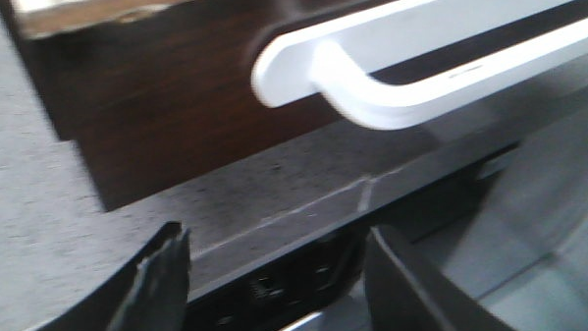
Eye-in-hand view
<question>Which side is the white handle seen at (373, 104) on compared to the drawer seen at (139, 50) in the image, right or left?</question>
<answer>right</answer>
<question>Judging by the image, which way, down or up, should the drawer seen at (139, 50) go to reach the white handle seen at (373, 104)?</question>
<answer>down</answer>
